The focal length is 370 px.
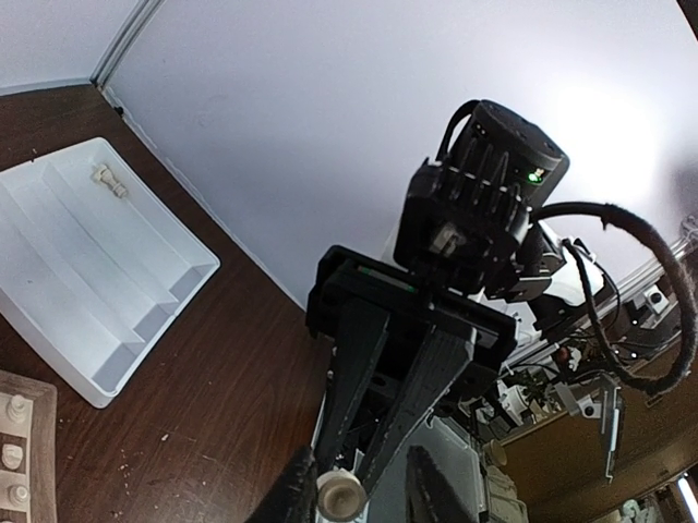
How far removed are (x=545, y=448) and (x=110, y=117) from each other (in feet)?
10.221

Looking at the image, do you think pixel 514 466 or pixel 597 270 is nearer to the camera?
pixel 597 270

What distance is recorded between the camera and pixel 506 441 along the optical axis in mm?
2643

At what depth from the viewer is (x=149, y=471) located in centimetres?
28.5

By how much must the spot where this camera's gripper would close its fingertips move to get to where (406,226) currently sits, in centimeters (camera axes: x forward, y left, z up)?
(2.2, -1.4, 6.8)

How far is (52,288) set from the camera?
0.298m

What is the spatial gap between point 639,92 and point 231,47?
72.5 cm

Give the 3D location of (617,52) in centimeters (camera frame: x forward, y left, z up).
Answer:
(44.7, -44.6, 37.9)

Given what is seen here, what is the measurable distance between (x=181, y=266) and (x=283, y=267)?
9.88 inches

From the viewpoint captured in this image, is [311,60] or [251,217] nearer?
[311,60]

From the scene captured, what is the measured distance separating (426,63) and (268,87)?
0.265 meters

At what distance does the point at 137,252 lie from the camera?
1.394ft

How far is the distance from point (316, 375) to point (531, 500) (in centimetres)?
262.9

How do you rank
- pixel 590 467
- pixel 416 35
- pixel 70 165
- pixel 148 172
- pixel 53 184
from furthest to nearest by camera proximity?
pixel 590 467
pixel 148 172
pixel 416 35
pixel 70 165
pixel 53 184

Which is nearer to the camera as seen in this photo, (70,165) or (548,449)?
(70,165)

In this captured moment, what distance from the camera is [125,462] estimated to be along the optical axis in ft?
0.888

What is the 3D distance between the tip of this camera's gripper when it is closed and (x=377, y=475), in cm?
3.8

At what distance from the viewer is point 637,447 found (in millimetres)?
1830

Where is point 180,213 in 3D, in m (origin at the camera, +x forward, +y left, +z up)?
(0.544, 0.291, 0.097)

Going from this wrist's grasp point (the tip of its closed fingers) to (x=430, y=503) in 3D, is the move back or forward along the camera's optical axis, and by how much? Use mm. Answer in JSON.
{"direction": "back", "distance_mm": 29}

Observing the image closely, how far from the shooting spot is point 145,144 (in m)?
0.594

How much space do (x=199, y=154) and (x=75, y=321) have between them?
16.54 inches

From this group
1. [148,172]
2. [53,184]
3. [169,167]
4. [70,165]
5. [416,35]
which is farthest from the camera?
[169,167]

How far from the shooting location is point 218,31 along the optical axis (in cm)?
51.5

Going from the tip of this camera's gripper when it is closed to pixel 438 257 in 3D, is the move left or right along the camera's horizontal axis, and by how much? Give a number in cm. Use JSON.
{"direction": "right", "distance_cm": 2.6}

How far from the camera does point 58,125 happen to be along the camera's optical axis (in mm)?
399

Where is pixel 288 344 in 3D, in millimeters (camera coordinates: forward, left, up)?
(579, 115, -117)
